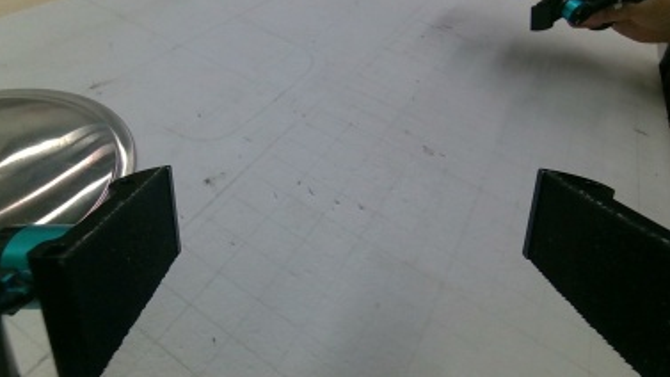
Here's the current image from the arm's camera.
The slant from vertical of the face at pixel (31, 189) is 81 deg.
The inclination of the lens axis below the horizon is 48 deg.
